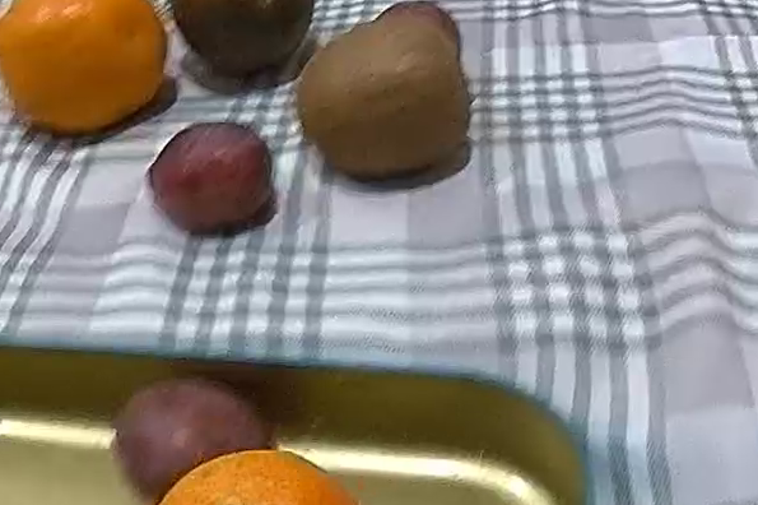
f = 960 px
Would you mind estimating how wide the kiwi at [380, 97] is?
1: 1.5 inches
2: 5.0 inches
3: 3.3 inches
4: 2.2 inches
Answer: 4: 2.2 inches
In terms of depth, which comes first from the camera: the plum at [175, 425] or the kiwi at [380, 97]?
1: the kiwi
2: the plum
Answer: 2: the plum
